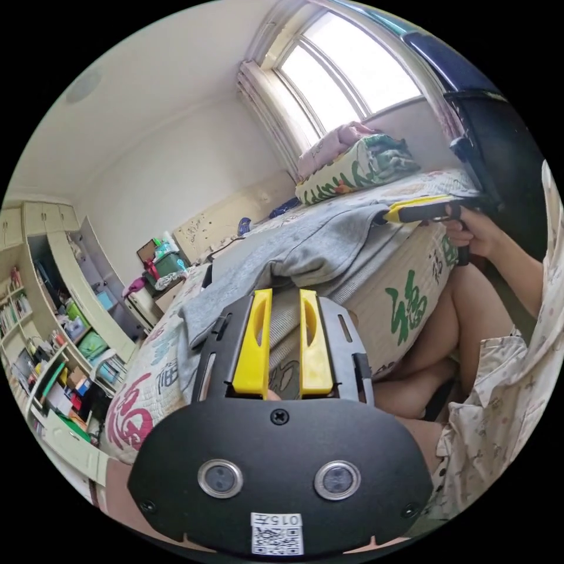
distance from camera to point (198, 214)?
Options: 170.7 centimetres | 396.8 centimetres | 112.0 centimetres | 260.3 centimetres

260.3 centimetres

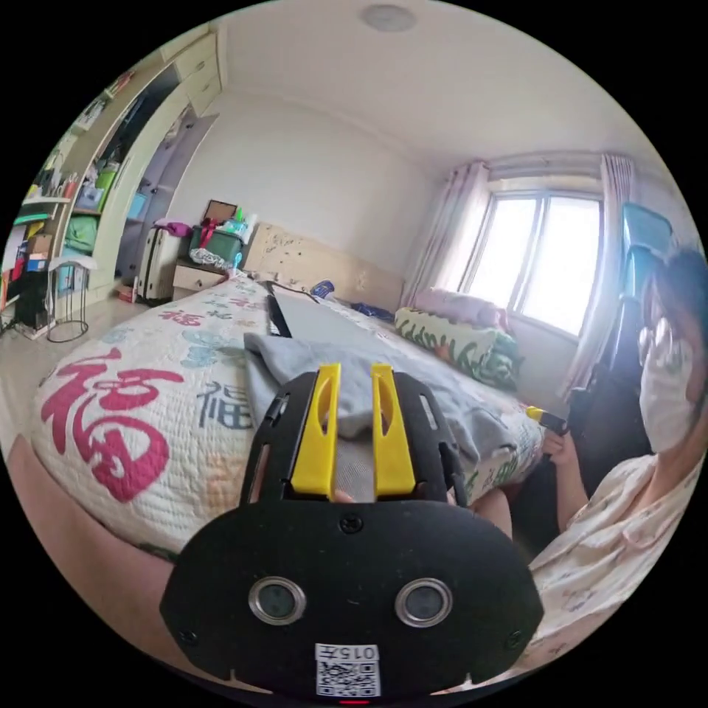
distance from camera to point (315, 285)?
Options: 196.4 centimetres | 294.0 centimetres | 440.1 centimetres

294.0 centimetres

